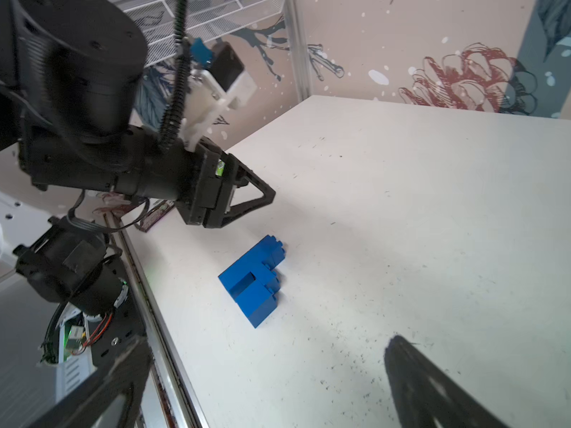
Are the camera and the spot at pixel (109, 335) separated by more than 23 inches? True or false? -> False
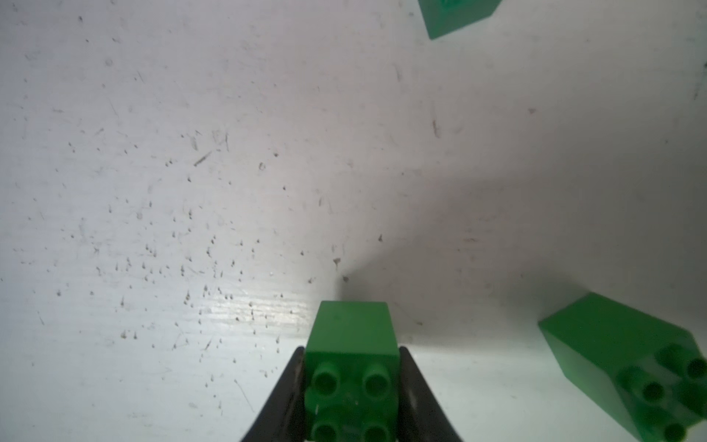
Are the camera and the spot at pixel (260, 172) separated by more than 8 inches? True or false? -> False
